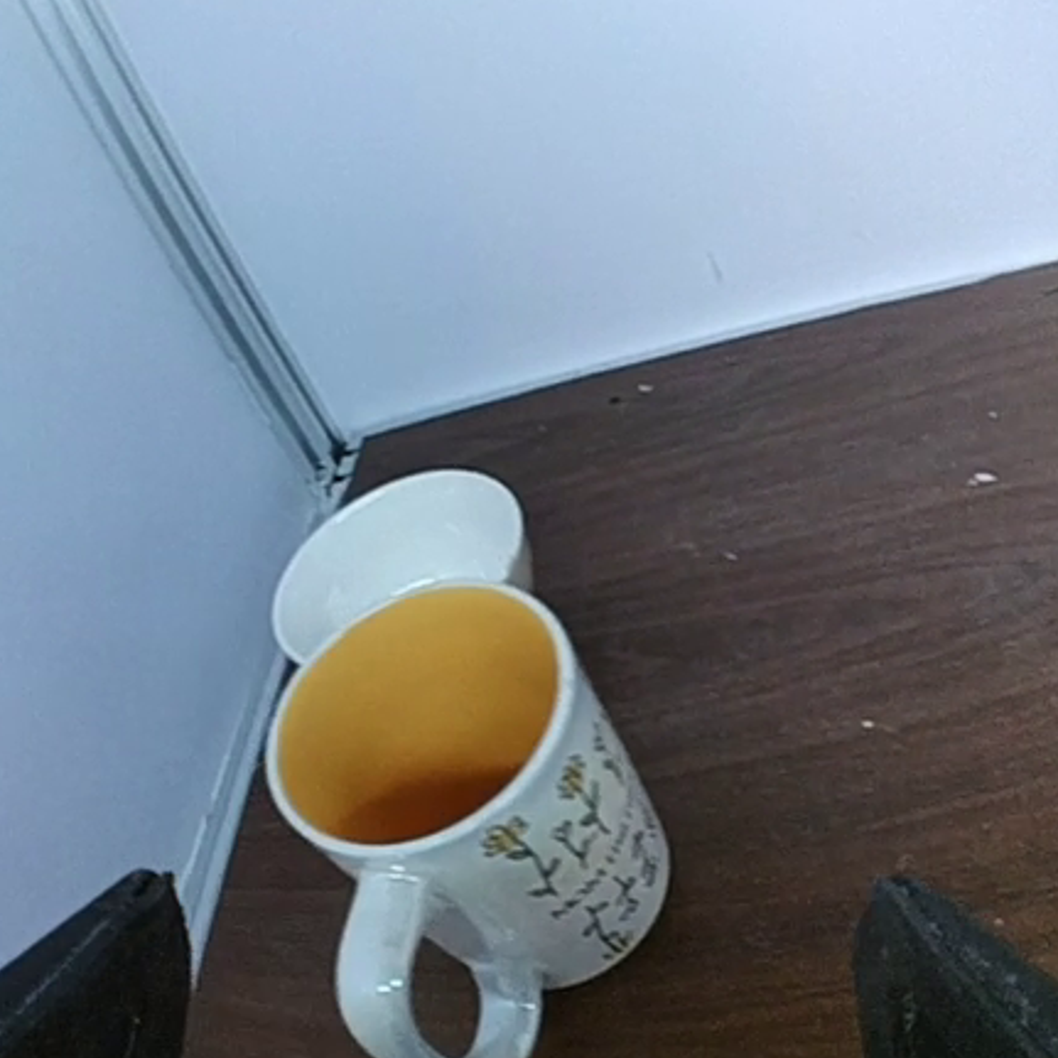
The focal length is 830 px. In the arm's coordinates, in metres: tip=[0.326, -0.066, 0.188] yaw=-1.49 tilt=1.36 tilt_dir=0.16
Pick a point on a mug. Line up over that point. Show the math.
Mug: pixel (447, 757)
Going straight down, the gripper lands: below the image
Gap right in the image ≈ -0.061 m
Gap up in the image ≈ 0.110 m
Image right, in the arm's axes = (cos(yaw), sin(yaw)) = (cos(-1.49), sin(-1.49)) = (0.081, -0.997)
Image up, in the arm's axes = (-sin(yaw), cos(yaw)) = (0.997, 0.081)
Move = gap right * image right + gap up * image up = -0.061 * (0.081, -0.997) + 0.110 * (0.997, 0.081) = (0.105, 0.070) m
Target = tip + move = (0.326, -0.066) + (0.105, 0.070) = (0.431, 0.004) m
Length of the move = sqrt(0.105^2 + 0.070^2) = 0.126 m
Lined up before the move (within 0.02 m)? 0.126 >= 0.02, so no
